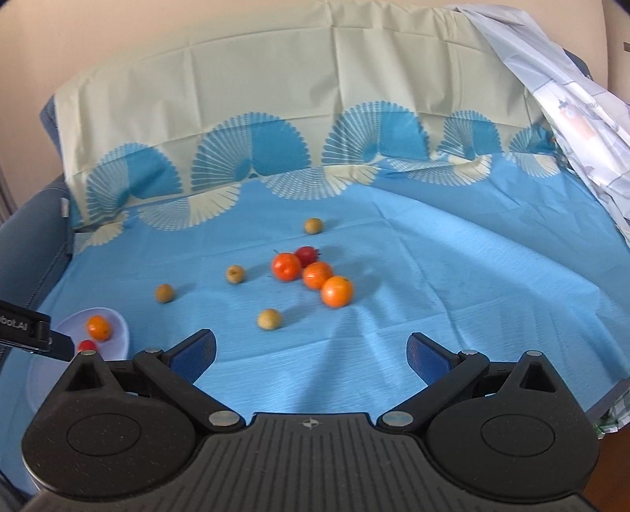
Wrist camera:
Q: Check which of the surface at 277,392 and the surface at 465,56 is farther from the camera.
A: The surface at 465,56.
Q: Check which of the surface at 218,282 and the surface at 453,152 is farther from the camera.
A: The surface at 453,152.
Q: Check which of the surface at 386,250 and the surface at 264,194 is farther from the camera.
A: The surface at 264,194.
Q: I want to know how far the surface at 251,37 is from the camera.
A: 18.9 inches.
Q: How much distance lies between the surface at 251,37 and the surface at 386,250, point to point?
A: 20.6 inches.
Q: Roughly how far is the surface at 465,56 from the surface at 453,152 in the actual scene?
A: 11.2 inches.
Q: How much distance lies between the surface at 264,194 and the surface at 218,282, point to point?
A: 9.5 inches.
